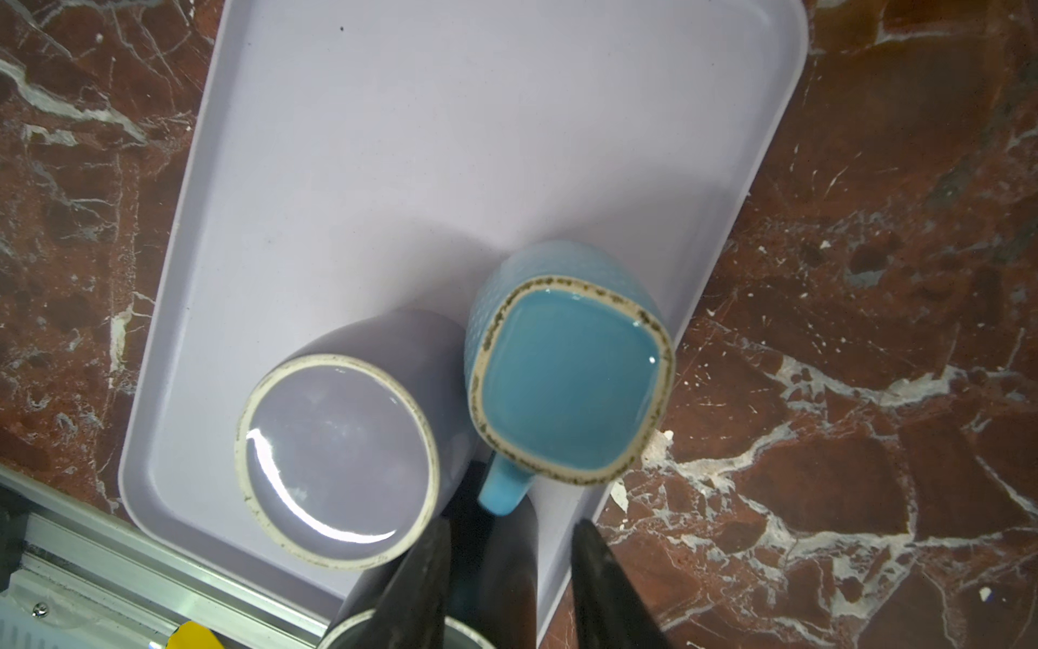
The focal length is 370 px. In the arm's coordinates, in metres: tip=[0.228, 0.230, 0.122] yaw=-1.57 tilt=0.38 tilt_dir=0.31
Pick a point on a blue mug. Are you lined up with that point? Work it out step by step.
Blue mug: pixel (566, 382)
Going straight down, the gripper lands at: (512, 475)
Error right in the image ≈ 0.017 m
Error up in the image ≈ 0.037 m
Image right, in the arm's axes = (cos(yaw), sin(yaw)) = (cos(-1.57), sin(-1.57)) = (0.001, -1.000)
Image up, in the arm's axes = (-sin(yaw), cos(yaw)) = (1.000, 0.001)
Move = error right × image right + error up × image up = 0.017 × (0.001, -1.000) + 0.037 × (1.000, 0.001) = (0.037, -0.017) m
New position = tip + move = (0.228, 0.230) + (0.037, -0.017) = (0.265, 0.213) m
Length of the move = √(0.037² + (-0.017)²) = 0.041 m
Lined up (within 0.02 m)? 0.041 ≥ 0.02, so no
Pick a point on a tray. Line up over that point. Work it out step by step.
Tray: pixel (449, 141)
Going straight down, the gripper lands at: (512, 475)
Error right in the image ≈ -0.040 m
Error up in the image ≈ 0.132 m
Image right, in the arm's axes = (cos(yaw), sin(yaw)) = (cos(-1.57), sin(-1.57)) = (0.001, -1.000)
Image up, in the arm's axes = (-sin(yaw), cos(yaw)) = (1.000, 0.001)
Move = error right × image right + error up × image up = -0.040 × (0.001, -1.000) + 0.132 × (1.000, 0.001) = (0.132, 0.040) m
New position = tip + move = (0.228, 0.230) + (0.132, 0.040) = (0.360, 0.270) m
Length of the move = √(0.132² + 0.040²) = 0.138 m
Lined up before the move (within 0.02 m)? 0.138 ≥ 0.02, so no
